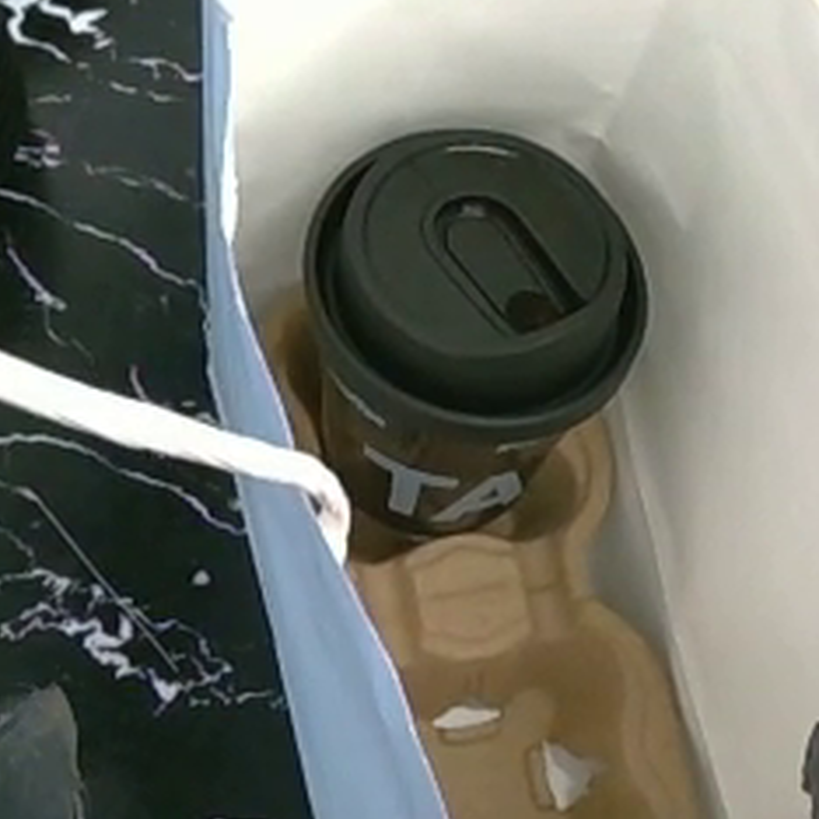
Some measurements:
Let's figure out how wide the black cup at <474, 271> is. I need it in centimeters.
Answer:
8.6
What's the z-distance of the black cup at <474, 271> from the camera in centimeters?
Answer:
33.7
